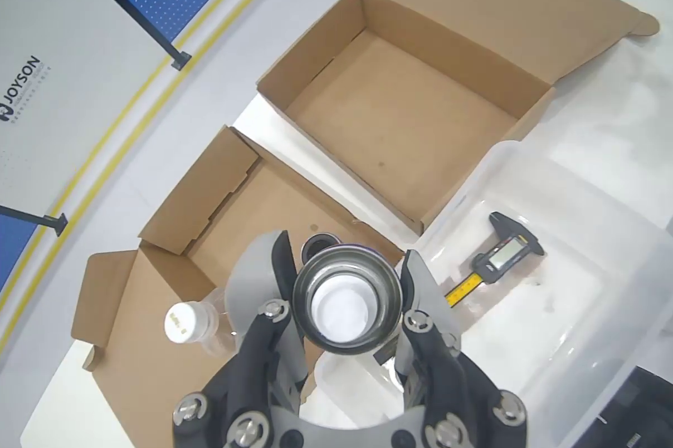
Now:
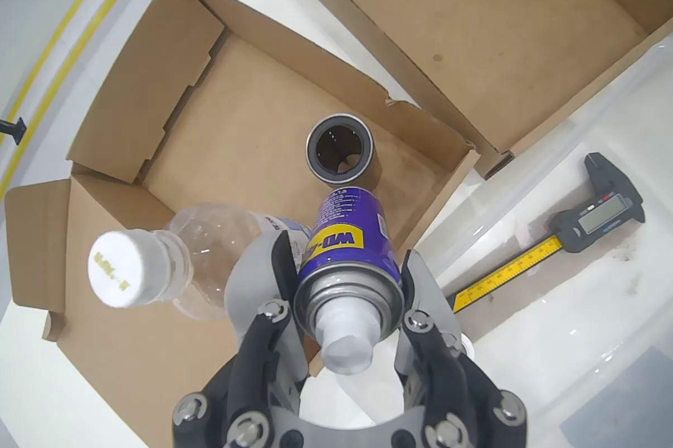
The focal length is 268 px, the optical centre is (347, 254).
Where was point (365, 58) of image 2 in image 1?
[338, 167]
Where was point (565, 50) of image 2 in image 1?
[467, 148]
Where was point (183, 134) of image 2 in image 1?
[217, 222]
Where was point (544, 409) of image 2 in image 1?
hidden
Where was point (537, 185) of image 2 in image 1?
[460, 238]
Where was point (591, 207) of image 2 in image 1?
[496, 249]
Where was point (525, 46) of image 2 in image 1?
[439, 150]
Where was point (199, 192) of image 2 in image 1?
[226, 261]
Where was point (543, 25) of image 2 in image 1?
[450, 135]
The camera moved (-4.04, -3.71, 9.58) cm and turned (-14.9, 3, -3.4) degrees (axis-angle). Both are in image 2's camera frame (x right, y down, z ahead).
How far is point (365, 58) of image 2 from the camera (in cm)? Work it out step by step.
In image 1: (338, 167)
Lens distortion: too large to triangulate
Depth by eye ≈ 25.5 cm
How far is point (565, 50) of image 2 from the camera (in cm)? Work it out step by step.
In image 1: (467, 148)
Lens distortion: too large to triangulate
Depth by eye ≈ 21.9 cm
